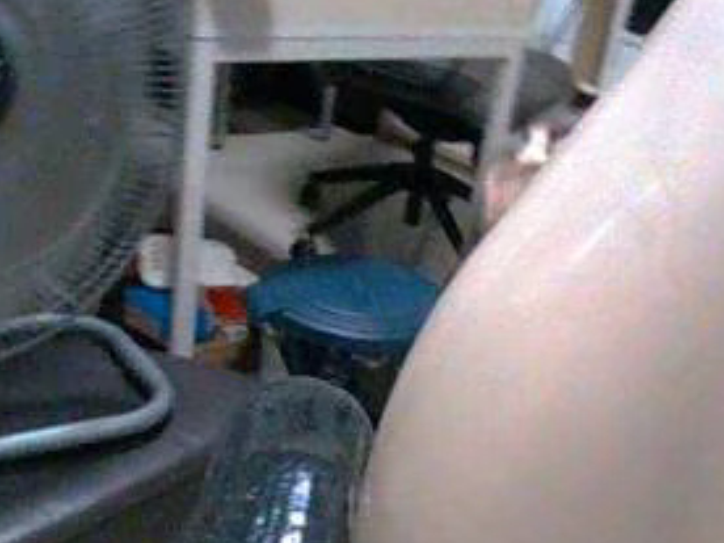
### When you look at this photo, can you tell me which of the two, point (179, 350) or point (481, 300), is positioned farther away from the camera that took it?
point (179, 350)

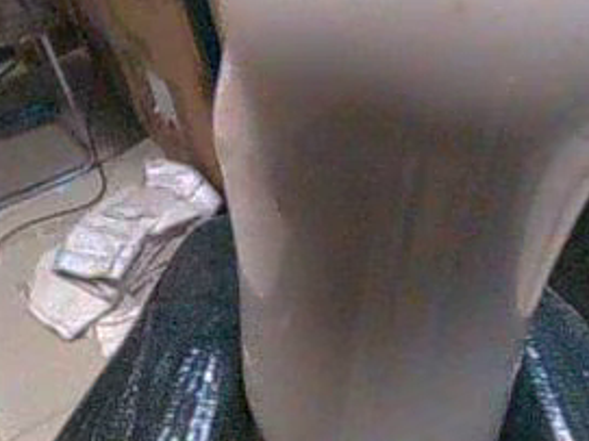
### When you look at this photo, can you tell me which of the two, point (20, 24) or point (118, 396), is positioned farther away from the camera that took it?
point (20, 24)

